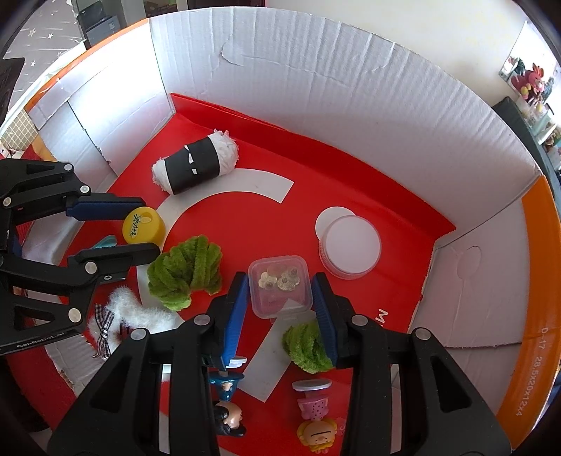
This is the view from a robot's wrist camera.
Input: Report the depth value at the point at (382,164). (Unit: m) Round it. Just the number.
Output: 0.12
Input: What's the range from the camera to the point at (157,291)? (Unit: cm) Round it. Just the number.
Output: 10
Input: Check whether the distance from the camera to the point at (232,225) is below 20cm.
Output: Yes
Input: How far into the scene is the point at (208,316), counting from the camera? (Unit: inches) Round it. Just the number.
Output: 3
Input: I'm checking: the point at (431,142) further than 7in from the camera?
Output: No
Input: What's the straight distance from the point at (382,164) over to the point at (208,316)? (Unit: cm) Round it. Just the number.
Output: 13
